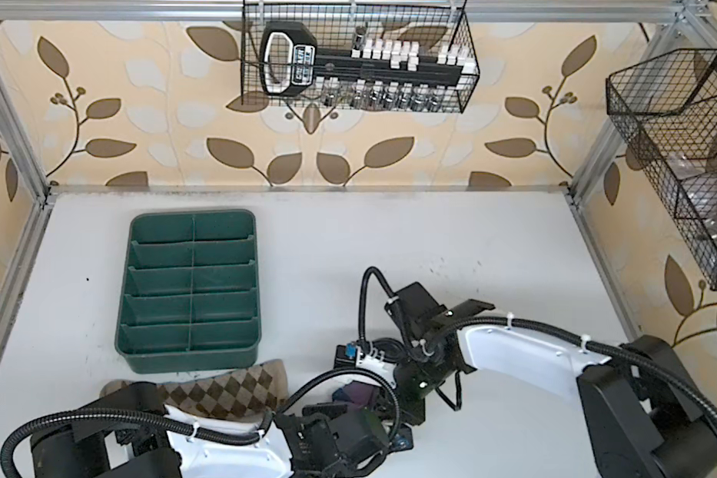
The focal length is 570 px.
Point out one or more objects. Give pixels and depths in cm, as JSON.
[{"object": "green plastic divided tray", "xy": [189, 300], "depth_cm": 97.2}, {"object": "black white tool in basket", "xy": [392, 74], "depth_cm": 84.2}]
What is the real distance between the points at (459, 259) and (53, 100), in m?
0.847
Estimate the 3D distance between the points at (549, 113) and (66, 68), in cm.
92.8
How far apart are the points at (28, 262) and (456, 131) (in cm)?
89.9
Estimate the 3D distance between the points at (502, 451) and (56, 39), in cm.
97.3
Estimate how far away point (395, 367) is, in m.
0.817
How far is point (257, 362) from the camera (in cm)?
96.1
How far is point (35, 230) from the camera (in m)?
1.205
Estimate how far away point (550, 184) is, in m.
1.259
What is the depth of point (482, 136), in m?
1.159
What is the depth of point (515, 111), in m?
1.110
